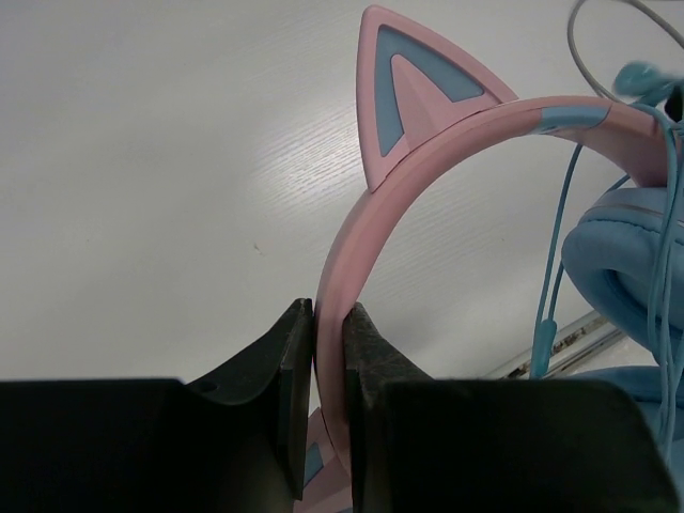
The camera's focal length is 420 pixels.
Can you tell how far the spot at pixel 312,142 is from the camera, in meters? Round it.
about 0.36 meters

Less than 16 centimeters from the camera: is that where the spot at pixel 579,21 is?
nope

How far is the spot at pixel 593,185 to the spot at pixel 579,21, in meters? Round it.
about 0.16 meters

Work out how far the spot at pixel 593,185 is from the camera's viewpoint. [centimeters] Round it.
about 38 centimeters

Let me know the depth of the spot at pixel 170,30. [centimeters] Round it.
about 36 centimeters

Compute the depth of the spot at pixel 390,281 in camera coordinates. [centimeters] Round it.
about 36 centimeters

